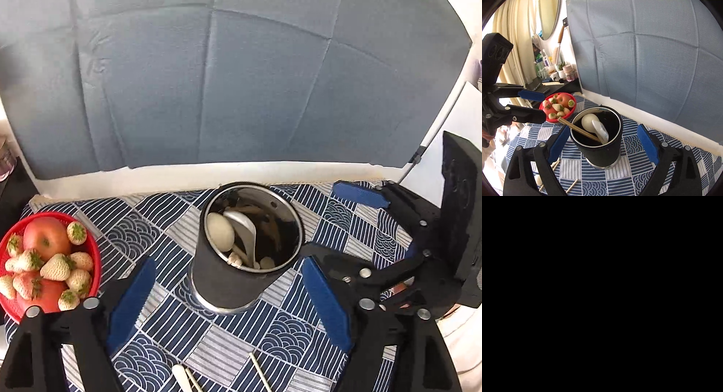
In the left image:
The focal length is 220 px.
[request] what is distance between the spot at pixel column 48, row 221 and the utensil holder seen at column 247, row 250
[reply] Roughly 10.4 inches in a straight line.
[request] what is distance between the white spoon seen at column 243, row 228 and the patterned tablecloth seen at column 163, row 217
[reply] Roughly 7.2 inches in a straight line.
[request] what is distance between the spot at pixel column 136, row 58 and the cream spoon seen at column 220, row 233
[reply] Roughly 10.6 inches in a straight line.
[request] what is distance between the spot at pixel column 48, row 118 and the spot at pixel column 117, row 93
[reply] Roughly 5.6 inches in a straight line.
